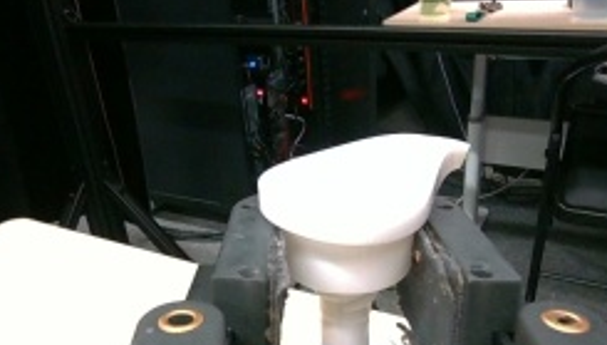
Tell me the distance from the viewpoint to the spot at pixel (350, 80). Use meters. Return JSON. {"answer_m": 1.779}
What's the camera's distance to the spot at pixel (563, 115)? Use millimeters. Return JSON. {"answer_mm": 1004}
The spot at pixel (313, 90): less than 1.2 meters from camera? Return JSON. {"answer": false}
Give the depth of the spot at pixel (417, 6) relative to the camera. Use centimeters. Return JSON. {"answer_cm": 130.3}
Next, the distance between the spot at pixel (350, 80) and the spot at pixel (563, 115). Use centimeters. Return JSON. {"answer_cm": 86.3}
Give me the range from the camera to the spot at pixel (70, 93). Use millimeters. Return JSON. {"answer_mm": 1466}
